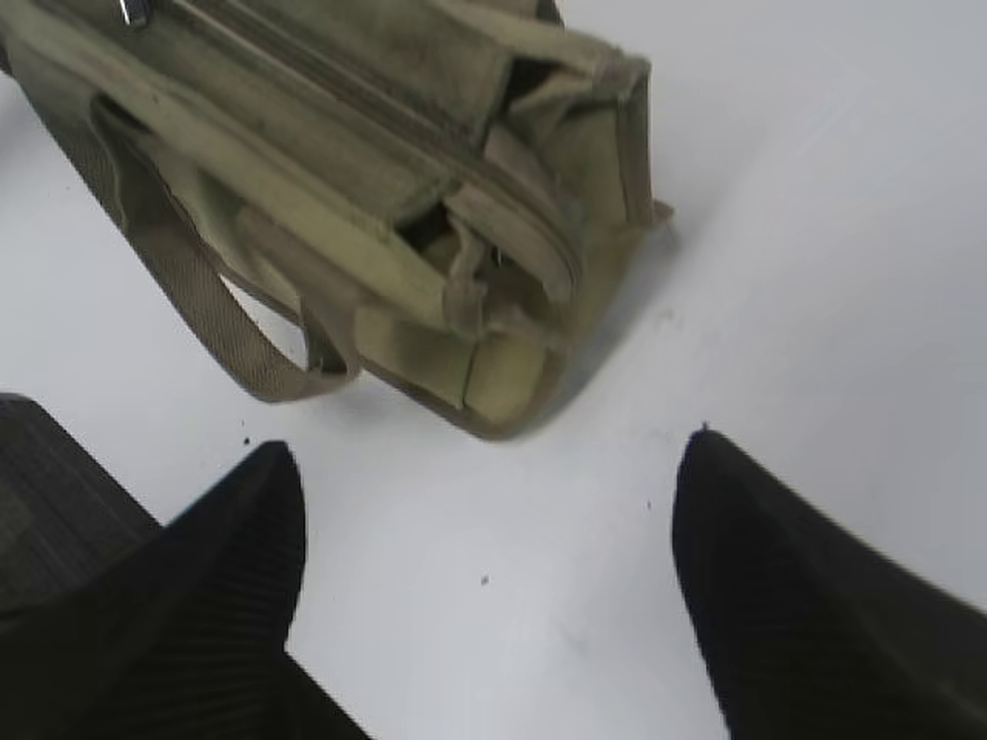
1. How far should the hand move laterally to line up with the bag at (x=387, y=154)?
A. right by 1.3 inches
B. left by 1.3 inches
B
2. What's the along-axis gap between the gripper tips and the bag?
A. 6.6 inches
B. 21.7 inches
C. 11.9 inches
A
3. How far vertically does the bag sit from the gripper's forward line, in the gripper's own frame?
A. up by 0.9 inches
B. down by 0.9 inches
A
